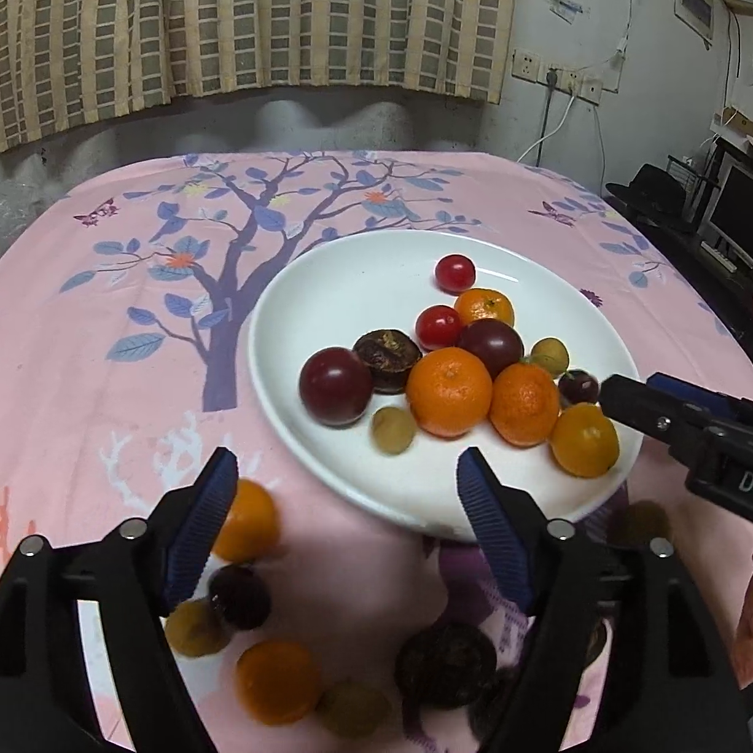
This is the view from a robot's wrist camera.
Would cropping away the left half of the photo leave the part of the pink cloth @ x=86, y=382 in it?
No.
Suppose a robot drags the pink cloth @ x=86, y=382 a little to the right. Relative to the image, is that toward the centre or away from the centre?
Toward the centre.
